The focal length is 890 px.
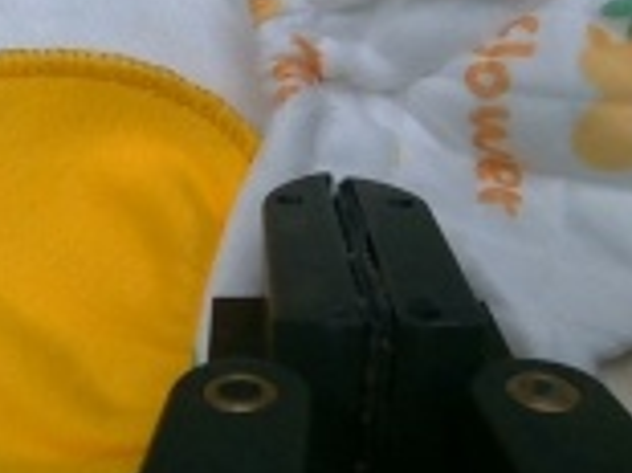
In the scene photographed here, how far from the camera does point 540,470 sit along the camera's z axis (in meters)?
0.063

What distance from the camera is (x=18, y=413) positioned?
89 millimetres

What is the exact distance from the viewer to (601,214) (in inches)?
3.90

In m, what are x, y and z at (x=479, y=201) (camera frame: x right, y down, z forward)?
(0.018, -0.004, 0.099)

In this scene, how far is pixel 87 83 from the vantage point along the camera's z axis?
0.100 metres

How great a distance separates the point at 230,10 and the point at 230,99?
0.015 m

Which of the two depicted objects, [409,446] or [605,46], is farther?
[605,46]

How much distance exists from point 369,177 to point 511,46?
0.075ft

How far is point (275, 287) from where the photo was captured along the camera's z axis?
7.9 centimetres

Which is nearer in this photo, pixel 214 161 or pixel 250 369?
pixel 250 369

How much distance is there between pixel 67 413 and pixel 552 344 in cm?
5.0

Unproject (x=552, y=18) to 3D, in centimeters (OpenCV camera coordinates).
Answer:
(2.7, -2.5, 10.2)

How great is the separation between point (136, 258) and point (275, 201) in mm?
17

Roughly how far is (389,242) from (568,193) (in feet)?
0.088

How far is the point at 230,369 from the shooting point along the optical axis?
0.235 ft

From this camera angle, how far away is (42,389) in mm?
90

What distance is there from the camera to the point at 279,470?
0.201ft

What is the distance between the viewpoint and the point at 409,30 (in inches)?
4.20

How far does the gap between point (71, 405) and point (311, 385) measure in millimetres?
28

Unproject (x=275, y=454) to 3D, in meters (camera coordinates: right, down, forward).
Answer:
(-0.003, 0.015, 0.063)
